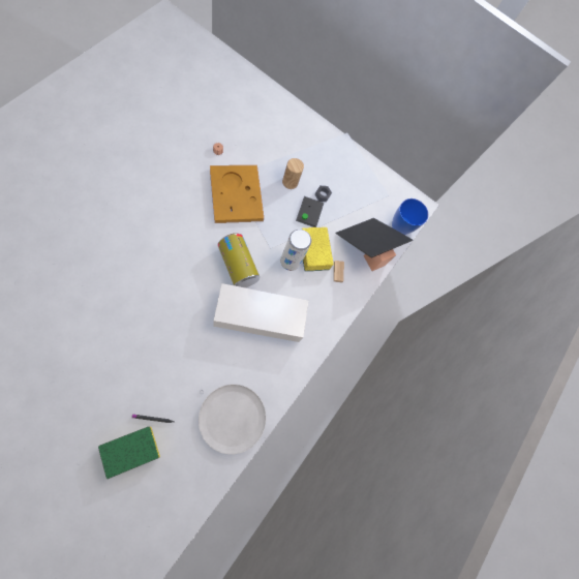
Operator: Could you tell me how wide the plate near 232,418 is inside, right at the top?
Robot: 144 mm.
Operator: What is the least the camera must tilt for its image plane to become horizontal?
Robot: 21 degrees.
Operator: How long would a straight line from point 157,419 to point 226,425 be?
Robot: 147 mm.
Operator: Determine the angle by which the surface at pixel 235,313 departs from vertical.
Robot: 90 degrees.
